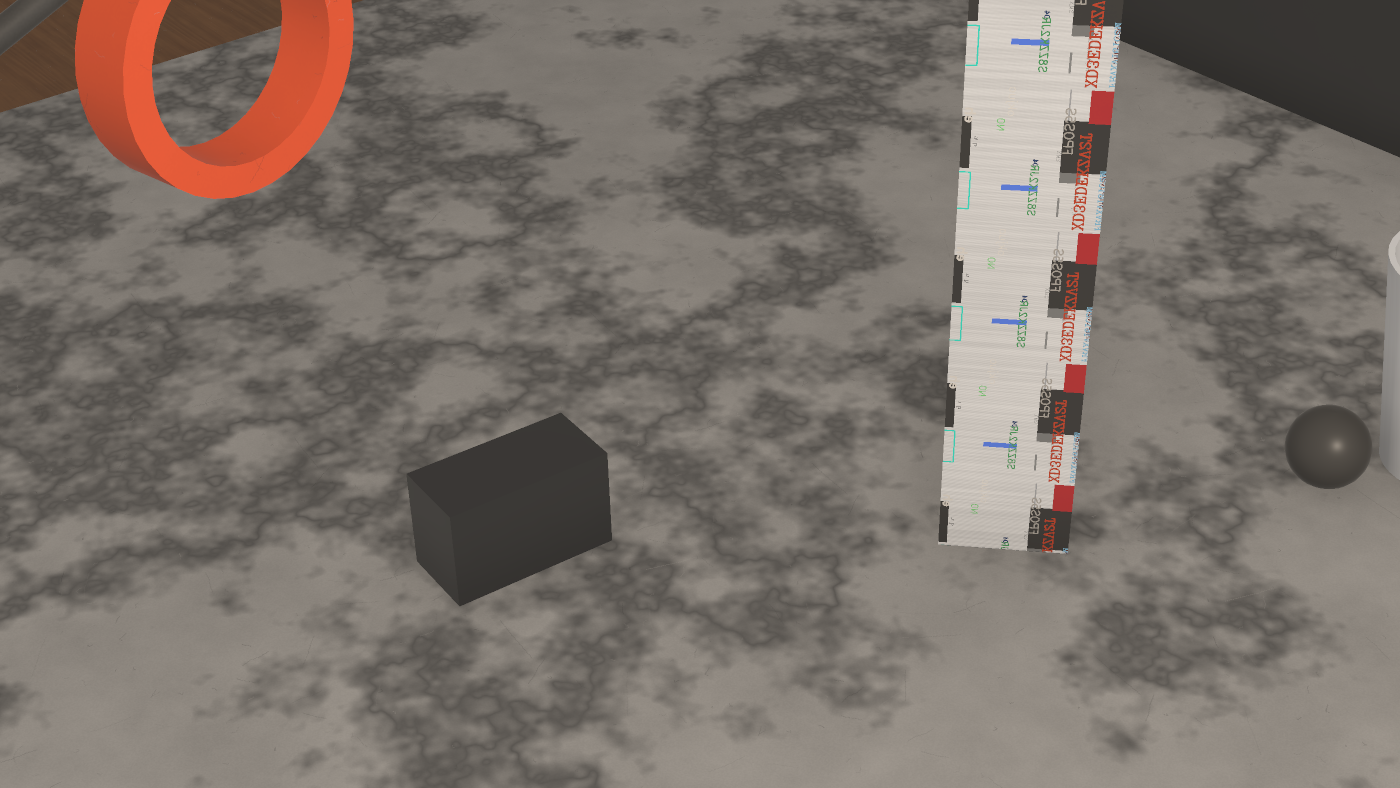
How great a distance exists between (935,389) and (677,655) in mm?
240

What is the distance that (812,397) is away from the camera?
3.478 ft

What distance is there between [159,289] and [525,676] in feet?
1.301

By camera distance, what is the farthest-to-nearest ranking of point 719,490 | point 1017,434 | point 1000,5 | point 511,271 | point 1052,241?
point 511,271 > point 719,490 > point 1017,434 > point 1052,241 > point 1000,5

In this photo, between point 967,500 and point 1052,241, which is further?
point 967,500

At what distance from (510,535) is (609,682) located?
0.086 m

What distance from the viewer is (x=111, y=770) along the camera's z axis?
2.778ft

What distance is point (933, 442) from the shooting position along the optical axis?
1.025 m

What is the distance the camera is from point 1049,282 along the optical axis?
0.872 metres

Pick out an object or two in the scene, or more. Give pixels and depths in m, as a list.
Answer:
- block [510,507]: 0.918 m

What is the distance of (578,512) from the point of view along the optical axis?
0.945 m

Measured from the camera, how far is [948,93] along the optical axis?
1.346 metres

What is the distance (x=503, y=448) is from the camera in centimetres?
94.2

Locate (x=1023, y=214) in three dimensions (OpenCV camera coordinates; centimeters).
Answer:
(13.3, -7.4, 85.6)

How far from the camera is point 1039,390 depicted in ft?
2.961

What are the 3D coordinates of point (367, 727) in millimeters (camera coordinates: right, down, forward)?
(-138, 138, 865)

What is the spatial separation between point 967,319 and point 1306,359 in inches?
10.94

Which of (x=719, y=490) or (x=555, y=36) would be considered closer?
(x=719, y=490)
